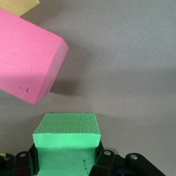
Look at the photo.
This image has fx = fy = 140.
[INFO] the point at (40, 26)-the green block at pixel (66, 141) closer to camera: the green block at pixel (66, 141)
[INFO] camera distance difference the point at (90, 78) vs the point at (44, 134): 5.6 cm
[INFO] camera-to-point at (160, 132) distance: 18.7 cm
[INFO] distance camera to the point at (132, 18): 16.3 cm
[INFO] the point at (153, 116) distance to camera: 18.3 cm
